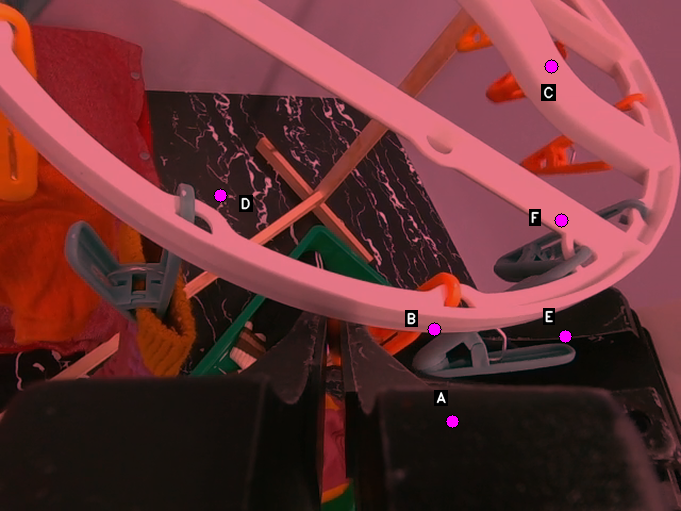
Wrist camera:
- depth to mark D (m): 0.62
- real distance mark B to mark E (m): 0.08
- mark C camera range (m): 0.19
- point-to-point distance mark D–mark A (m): 0.63
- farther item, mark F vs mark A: mark F
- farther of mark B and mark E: mark E
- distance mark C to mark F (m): 0.08
